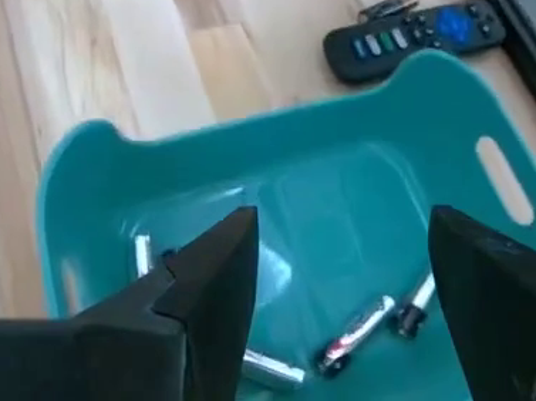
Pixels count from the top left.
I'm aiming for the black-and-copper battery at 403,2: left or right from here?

right

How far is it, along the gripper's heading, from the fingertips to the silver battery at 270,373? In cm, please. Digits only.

6.6

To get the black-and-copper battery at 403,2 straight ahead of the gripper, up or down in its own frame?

up

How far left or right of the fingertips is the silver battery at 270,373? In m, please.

left 0.024

